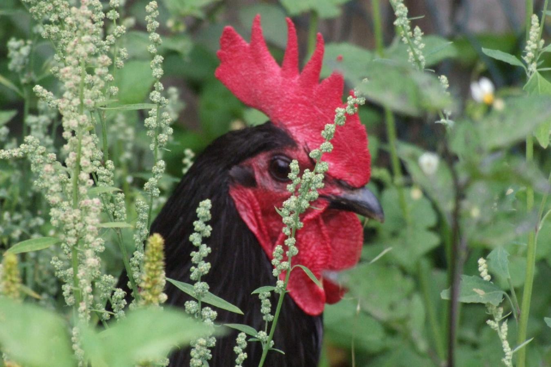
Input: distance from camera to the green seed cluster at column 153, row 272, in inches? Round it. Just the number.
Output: 16
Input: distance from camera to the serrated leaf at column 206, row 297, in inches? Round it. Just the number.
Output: 20
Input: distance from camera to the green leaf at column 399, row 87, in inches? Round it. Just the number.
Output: 16
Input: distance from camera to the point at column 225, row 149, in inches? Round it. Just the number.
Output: 27
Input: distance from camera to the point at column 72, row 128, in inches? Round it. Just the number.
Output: 18
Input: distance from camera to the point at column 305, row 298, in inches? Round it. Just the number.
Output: 27
